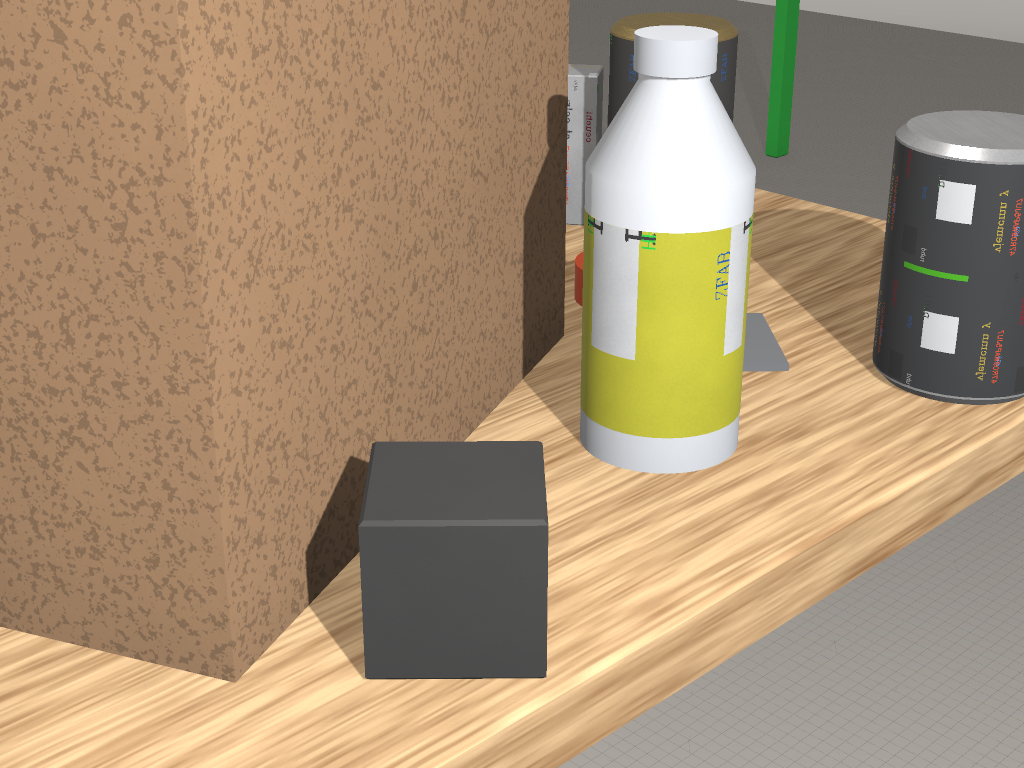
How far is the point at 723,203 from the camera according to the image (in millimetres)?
539

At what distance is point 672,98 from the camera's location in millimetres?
536

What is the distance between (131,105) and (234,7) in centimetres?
3.8

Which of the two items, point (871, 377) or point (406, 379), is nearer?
point (406, 379)

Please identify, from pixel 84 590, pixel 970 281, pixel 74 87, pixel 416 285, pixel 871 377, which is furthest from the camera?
pixel 871 377

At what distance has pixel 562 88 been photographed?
2.144 ft

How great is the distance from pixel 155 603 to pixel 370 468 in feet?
0.248

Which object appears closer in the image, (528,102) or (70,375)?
(70,375)

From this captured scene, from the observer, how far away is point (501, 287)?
0.618 metres

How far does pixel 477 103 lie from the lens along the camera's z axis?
22.22 inches

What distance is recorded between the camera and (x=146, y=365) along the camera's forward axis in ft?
1.368

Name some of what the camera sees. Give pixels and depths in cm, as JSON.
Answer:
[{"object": "cube", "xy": [454, 560], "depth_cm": 43.5}]

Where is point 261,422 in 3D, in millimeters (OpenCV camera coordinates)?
(-74, 11, 442)

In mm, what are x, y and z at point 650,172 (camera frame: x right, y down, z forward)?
(49, -75, 534)

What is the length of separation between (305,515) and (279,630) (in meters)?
0.037

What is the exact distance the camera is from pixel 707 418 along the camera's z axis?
57.2cm

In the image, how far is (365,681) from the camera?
45.1 centimetres

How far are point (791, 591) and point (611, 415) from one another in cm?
9.7
